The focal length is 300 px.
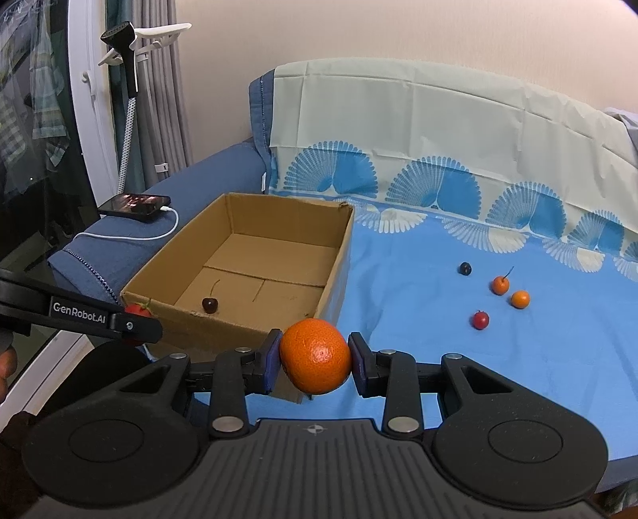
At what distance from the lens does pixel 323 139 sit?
768 millimetres

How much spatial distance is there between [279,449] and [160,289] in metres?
0.46

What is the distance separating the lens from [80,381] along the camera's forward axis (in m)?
0.29

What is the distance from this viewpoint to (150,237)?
17.35 inches

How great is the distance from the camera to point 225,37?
2.656ft

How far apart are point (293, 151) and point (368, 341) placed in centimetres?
58.5

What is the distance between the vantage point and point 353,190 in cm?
80.5

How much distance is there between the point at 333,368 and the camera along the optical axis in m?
0.11

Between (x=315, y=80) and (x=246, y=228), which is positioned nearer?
(x=246, y=228)

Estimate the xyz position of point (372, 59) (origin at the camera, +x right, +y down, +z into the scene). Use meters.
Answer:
(0.152, -0.568, 0.662)

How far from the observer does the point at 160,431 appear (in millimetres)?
50

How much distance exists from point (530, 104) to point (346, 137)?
0.54m

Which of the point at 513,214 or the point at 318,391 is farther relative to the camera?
the point at 513,214

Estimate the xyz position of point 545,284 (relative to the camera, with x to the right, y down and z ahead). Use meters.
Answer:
(0.517, 0.039, 0.527)

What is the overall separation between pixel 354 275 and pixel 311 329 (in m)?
0.47

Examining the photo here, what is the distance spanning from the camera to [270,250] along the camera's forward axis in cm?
60.6

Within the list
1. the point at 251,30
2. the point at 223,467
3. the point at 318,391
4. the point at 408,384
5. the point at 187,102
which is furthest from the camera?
the point at 187,102

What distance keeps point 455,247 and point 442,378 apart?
2.082ft

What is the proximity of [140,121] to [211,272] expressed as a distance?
65.0cm

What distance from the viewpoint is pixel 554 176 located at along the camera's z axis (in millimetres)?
607

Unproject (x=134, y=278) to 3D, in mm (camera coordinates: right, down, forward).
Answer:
(-263, 16, 374)

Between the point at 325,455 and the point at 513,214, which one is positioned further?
the point at 513,214

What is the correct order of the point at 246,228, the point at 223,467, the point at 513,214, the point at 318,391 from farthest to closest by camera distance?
the point at 513,214, the point at 246,228, the point at 318,391, the point at 223,467
